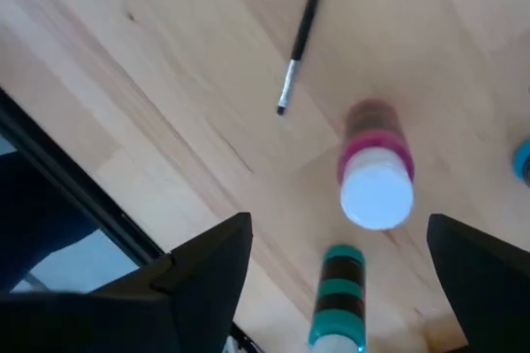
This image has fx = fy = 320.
- Suppose you skip the green bottle at pixel (340,293) except when it is nearer the camera than the pink paint bottle at pixel (377,175). Do you skip the green bottle at pixel (340,293)?
[1] no
[2] yes
- [2] yes
- Would a depth camera at this viewpoint give the pink paint bottle at pixel (377,175) a lesser depth reading than the brush at pixel (298,51)?
[1] yes
[2] no
- [1] yes
